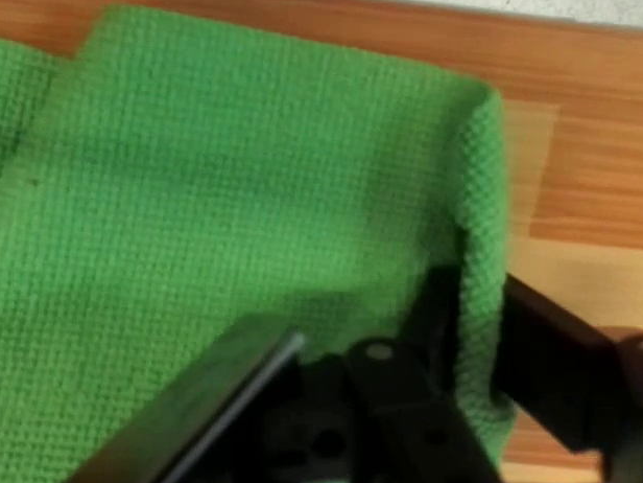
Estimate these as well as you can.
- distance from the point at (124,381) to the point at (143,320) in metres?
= 0.012
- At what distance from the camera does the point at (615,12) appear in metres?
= 0.749
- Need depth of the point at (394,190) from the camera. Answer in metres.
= 0.161
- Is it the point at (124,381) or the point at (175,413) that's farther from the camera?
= point at (124,381)
